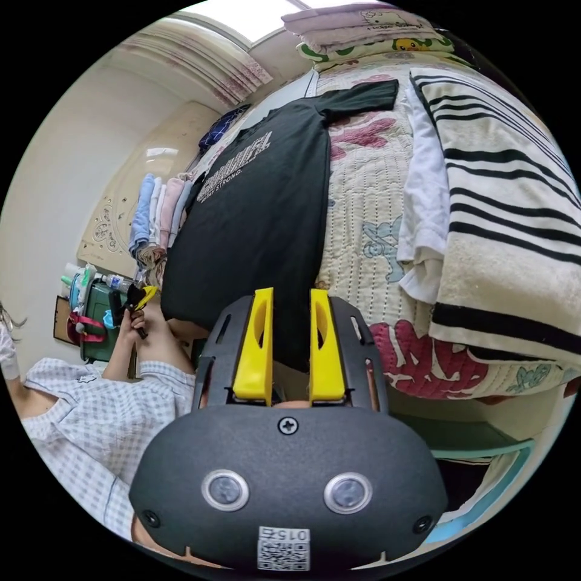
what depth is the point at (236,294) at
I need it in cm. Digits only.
29.4
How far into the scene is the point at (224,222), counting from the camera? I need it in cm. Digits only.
38.3
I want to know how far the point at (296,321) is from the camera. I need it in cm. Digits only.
22.3
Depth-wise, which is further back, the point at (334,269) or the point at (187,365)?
point at (187,365)
